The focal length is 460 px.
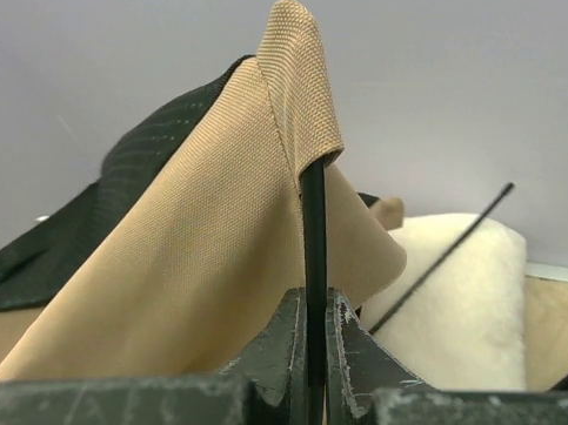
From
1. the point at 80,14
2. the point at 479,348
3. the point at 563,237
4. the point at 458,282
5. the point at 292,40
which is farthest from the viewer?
the point at 80,14

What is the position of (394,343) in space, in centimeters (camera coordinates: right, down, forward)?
(10.5, 12.4, 42.5)

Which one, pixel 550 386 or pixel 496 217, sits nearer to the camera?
pixel 550 386

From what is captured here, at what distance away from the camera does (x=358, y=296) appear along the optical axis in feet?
0.59

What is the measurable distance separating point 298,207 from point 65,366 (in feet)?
0.32

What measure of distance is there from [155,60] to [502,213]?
489 millimetres

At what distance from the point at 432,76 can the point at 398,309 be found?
23.5 cm

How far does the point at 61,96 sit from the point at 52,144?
3.75 inches

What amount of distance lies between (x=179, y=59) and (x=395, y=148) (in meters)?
0.30

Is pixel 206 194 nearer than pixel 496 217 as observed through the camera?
Yes

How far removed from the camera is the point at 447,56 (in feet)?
1.44

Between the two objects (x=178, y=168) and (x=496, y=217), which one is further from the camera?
(x=496, y=217)

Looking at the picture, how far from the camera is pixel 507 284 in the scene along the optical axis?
45.9cm

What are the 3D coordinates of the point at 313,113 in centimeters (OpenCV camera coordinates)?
(0.7, -2.4, 11.3)

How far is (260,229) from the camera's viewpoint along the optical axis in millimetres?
140

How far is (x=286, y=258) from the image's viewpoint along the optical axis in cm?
14.6

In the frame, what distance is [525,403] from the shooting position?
0.101ft

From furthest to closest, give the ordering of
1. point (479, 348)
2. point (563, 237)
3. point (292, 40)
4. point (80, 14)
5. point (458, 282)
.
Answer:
point (80, 14) > point (563, 237) > point (458, 282) > point (479, 348) > point (292, 40)

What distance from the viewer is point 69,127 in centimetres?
89.1

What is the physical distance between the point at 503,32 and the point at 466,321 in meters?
0.26

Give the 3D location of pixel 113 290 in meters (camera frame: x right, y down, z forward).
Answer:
(-0.054, 0.025, 0.149)

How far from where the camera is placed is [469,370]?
0.39 meters

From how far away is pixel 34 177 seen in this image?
33.40 inches
